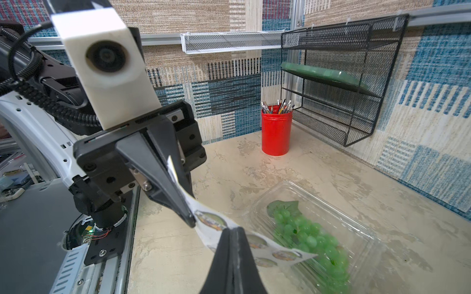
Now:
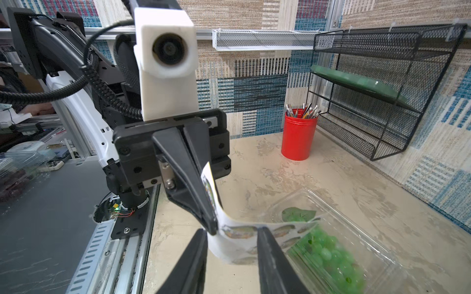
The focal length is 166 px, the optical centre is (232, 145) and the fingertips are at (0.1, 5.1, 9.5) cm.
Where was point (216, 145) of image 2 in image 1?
[186, 137]
